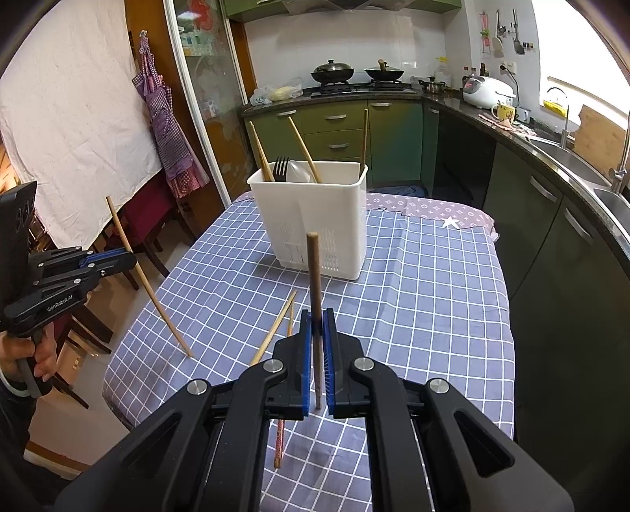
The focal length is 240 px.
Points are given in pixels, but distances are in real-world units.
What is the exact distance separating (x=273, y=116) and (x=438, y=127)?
1089 mm

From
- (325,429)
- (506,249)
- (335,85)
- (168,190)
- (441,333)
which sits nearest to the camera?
(325,429)

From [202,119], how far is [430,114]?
1.368m

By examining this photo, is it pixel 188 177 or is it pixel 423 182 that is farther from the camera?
pixel 423 182

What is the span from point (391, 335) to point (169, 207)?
154.7 centimetres

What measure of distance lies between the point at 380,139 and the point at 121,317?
2.272 m

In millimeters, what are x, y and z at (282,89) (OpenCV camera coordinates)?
(-230, -1290, 1501)

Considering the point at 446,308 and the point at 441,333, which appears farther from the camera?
the point at 446,308

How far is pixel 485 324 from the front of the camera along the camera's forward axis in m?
0.256

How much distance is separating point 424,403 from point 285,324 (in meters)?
0.267

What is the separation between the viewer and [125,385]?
25.7 cm

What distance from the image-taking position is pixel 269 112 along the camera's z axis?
144.6cm

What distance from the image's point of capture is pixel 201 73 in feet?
3.086

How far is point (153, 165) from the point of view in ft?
3.407

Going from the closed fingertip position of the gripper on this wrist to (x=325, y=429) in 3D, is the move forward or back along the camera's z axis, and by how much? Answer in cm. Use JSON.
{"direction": "forward", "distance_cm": 8.2}

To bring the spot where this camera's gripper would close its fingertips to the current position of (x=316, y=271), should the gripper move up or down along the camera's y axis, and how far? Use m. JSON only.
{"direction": "up", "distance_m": 0.031}

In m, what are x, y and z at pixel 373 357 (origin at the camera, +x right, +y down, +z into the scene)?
(0.071, 0.114, 0.264)

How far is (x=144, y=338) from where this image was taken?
32.0 cm

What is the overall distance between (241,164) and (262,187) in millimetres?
1433

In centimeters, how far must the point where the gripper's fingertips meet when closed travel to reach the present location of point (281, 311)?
20.9

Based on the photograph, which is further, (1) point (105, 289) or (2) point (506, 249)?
(1) point (105, 289)

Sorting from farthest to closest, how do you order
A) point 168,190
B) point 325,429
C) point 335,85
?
point 335,85
point 168,190
point 325,429

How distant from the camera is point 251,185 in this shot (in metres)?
0.285

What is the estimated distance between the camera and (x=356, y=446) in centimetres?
19.2

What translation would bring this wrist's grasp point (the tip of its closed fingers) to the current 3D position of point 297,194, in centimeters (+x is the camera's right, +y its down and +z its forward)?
(-1.9, -11.0, 14.0)

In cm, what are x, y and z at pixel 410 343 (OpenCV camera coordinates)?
(11.8, 10.2, 26.7)

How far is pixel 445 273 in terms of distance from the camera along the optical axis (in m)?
0.329
